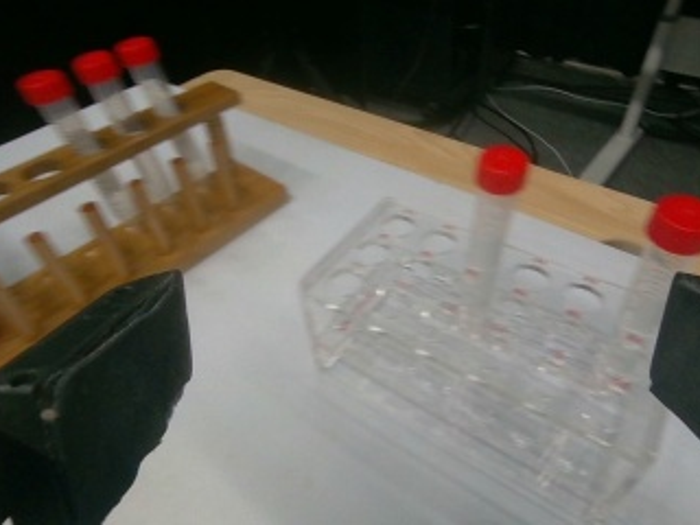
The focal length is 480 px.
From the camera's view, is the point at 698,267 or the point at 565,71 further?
the point at 565,71

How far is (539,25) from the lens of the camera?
1.932 meters

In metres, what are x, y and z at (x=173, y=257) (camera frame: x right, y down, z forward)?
(-0.119, -0.004, 0.329)

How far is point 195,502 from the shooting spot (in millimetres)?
226

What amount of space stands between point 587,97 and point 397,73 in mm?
787

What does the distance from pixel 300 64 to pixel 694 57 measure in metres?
1.169

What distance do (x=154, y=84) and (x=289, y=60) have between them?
4.426 feet

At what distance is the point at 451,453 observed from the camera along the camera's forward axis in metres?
0.232

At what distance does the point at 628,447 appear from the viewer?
15.7cm

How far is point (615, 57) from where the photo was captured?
1837 mm

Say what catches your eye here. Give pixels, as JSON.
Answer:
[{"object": "clear rack", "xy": [477, 362]}]

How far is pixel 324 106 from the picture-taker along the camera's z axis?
55.2 cm

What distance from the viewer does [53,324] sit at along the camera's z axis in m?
0.292

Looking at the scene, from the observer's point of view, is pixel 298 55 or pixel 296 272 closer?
pixel 296 272

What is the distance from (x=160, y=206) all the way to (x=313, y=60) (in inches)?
53.19

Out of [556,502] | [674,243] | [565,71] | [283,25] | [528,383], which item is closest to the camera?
[674,243]

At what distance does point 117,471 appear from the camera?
0.068 metres

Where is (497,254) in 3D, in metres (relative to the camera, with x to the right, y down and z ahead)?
(0.068, -0.004, 0.216)
